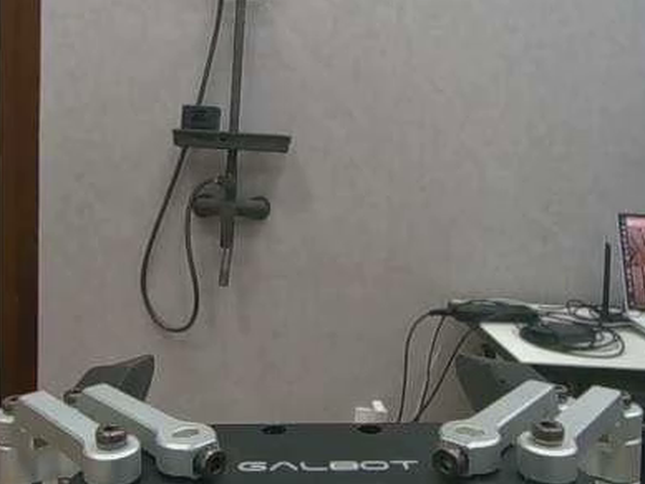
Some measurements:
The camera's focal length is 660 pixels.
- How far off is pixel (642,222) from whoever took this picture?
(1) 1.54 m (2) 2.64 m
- (1)
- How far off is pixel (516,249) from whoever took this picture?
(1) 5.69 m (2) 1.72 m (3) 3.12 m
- (2)
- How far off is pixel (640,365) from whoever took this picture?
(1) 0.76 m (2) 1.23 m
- (2)
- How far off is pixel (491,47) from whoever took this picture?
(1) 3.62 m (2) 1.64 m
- (2)
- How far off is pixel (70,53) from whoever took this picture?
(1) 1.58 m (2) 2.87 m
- (1)
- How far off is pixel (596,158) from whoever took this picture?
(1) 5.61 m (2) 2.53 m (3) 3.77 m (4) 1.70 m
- (4)
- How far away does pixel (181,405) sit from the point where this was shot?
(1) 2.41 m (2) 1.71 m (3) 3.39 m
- (2)
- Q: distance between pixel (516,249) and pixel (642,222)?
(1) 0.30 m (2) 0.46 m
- (1)
